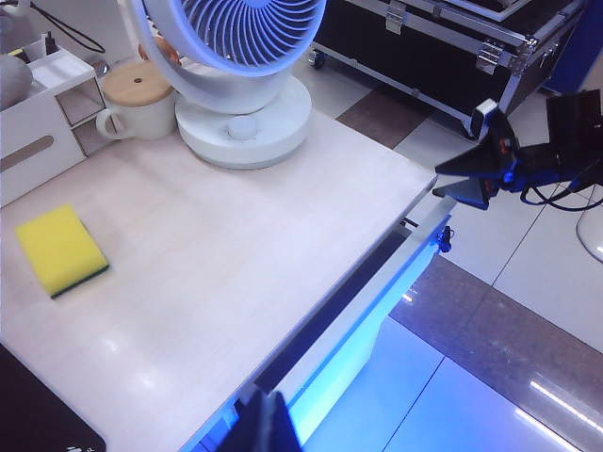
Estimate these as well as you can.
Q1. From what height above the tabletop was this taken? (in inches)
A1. 17.5

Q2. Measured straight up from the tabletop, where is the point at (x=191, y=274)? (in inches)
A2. 0.0

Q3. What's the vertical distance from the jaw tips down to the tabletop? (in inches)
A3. 13.6

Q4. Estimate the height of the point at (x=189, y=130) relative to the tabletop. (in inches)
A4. 1.9

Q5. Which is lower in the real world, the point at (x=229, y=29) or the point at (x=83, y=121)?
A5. point at (x=83, y=121)

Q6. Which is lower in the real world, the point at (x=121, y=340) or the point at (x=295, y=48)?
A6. point at (x=121, y=340)

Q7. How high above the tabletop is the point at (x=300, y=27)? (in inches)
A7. 7.4

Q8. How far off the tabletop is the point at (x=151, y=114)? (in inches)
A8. 2.2

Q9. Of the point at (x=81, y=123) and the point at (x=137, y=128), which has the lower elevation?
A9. point at (x=137, y=128)

